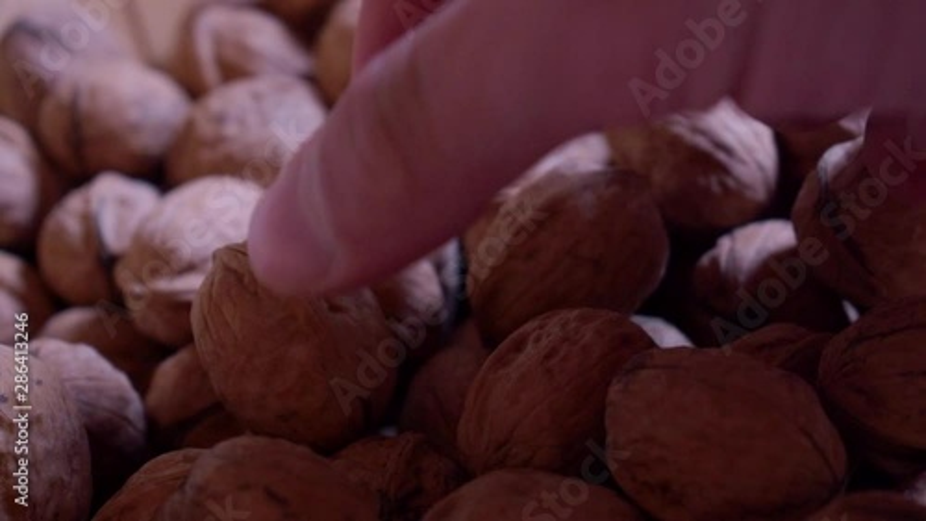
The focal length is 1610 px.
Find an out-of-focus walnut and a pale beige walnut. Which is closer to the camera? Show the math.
Out-of-focus walnut: pixel (182, 253), depth ≈ 33.9 cm
Pale beige walnut: pixel (532, 499), depth ≈ 23.8 cm
Comparison: 23.8 < 33.9
Closer: pale beige walnut
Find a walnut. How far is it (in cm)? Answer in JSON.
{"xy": [719, 438], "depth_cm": 24.0}
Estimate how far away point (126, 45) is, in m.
0.441
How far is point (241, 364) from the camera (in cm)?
27.6
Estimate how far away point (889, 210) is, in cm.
28.9
